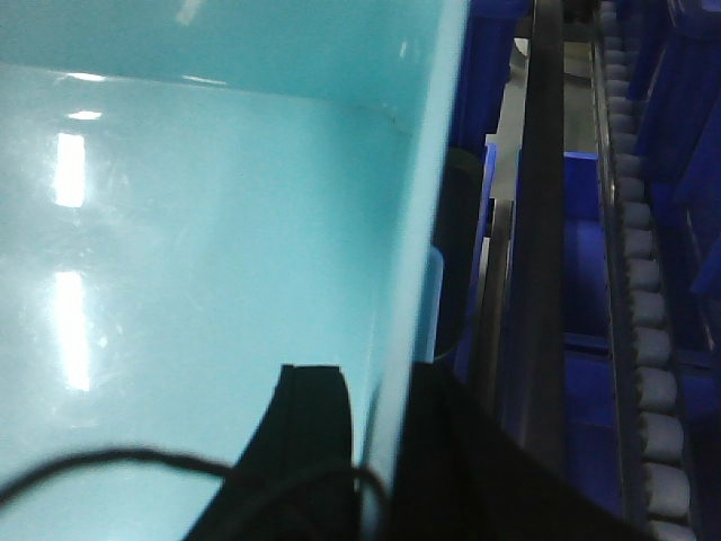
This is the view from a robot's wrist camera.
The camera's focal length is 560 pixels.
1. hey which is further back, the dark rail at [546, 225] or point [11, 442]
The dark rail at [546, 225].
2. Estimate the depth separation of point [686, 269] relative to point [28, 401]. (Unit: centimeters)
Around 25.8 centimeters, I think.
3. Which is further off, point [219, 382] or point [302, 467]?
Point [219, 382] is the more distant one.
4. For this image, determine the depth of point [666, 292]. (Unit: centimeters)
I'd say 44.1 centimeters.
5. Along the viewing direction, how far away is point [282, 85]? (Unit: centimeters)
Roughly 22.9 centimeters.
